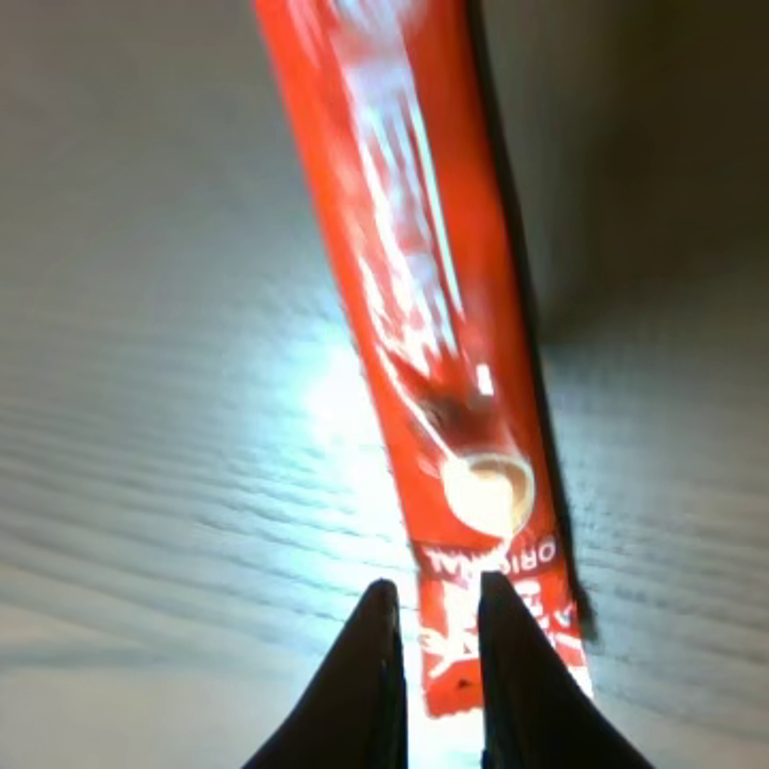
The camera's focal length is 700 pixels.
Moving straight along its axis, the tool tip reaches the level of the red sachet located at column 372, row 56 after 0.04 m.
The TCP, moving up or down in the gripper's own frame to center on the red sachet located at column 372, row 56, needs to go 0.07 m up.
